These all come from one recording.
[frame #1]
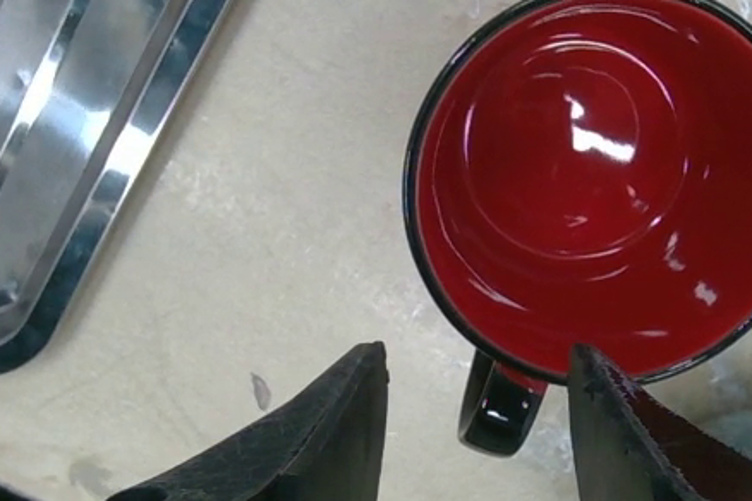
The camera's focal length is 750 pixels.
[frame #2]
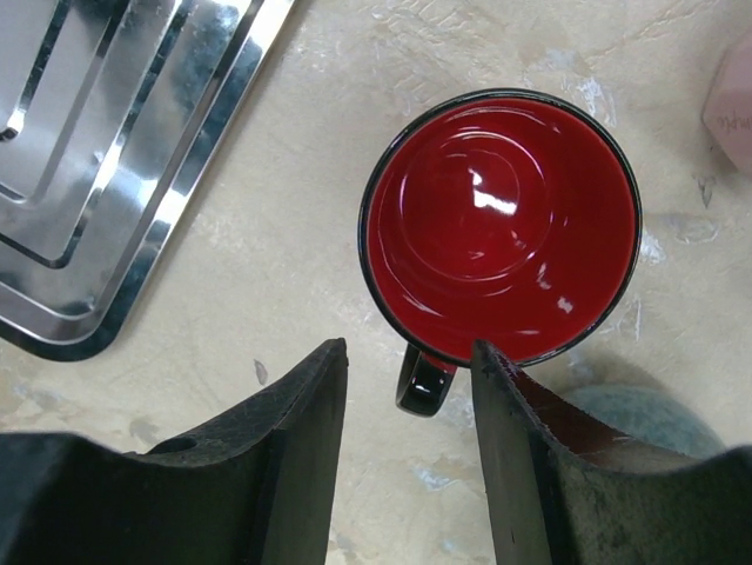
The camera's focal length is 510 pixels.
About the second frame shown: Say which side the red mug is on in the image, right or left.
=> Right.
